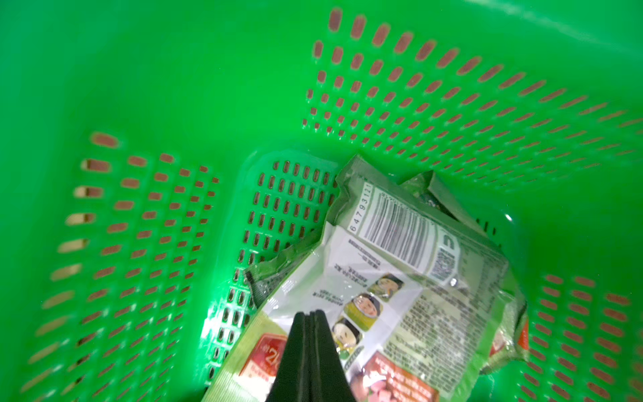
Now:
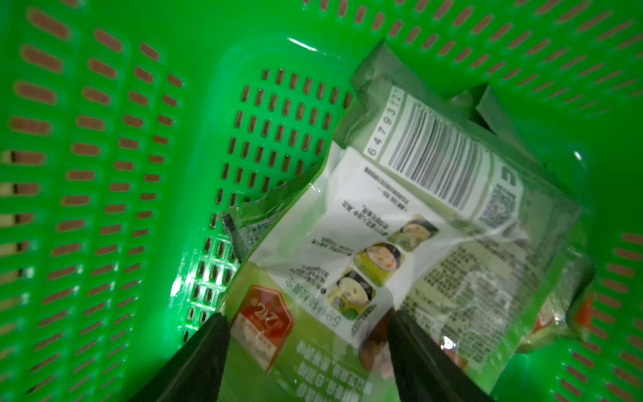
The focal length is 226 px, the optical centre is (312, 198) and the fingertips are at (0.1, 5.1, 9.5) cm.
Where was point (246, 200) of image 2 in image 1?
[262, 259]
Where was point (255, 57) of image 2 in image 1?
[271, 156]
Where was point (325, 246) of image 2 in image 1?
[322, 297]
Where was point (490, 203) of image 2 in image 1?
[436, 262]
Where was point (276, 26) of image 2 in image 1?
[286, 138]
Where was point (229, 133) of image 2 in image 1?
[249, 208]
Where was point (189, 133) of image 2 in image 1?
[221, 212]
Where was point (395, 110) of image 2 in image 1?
[367, 199]
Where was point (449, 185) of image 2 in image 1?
[407, 250]
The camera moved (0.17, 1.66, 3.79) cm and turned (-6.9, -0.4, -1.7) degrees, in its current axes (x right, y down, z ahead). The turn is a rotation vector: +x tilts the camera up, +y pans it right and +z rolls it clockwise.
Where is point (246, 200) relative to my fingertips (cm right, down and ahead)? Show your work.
Match in image 1: (262, 259)
Lens distortion: small, but non-square pixels can throw off triangulation
Depth ~ 10.9 cm
Right of the camera = (x - centre x) * depth / focal length = (246 - 312) * 10.9 / 226 = -3.2 cm
Down from the camera = (y - centre y) * depth / focal length = (200 - 198) * 10.9 / 226 = 0.1 cm
From the fingertips = (right, down, depth) - fingertips = (-3.2, 0.1, 10.9) - (0.1, 5.1, 9.5) = (-3.3, -5.0, 1.4) cm
Is that point where the fingertips would close? no
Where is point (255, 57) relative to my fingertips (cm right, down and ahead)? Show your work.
Match in image 1: (271, 156)
Lens distortion: small
Corrected for the turn = (271, 156) rotated by (6.9, 0.4, 1.7) degrees = (273, 126)
Parallax in y = 126 - 57 = 69 px
Pixels from centre = 126 - 198 = -72 px
Depth = (focal length * move down - pixels from centre * move ahead) / parallax = (226 * 1.66 - (-72) * 3.79) / 69 = (375.16 - (-272.88)) / 69 = 648.04 / 69 = 9.4 cm
Right of the camera ~ -2.3 cm
Down from the camera ~ -5.5 cm
From the fingertips = (right, down, depth) - fingertips = (-2.3, -5.5, 9.4) - (0.1, 5.1, 9.5) = (-2.4, -10.6, -0.1) cm
Is that point where the fingertips would close? no
